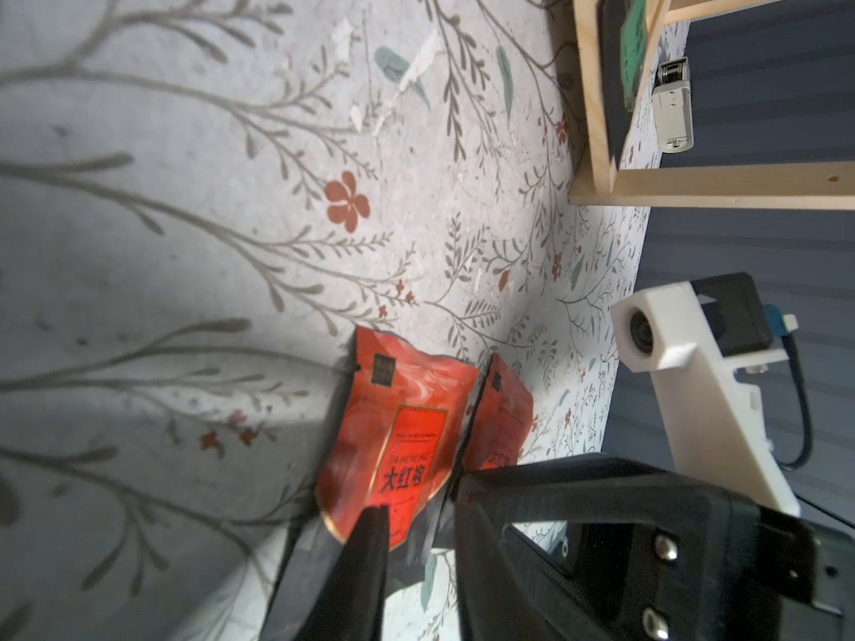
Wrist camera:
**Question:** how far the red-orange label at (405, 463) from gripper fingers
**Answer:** About 32mm.

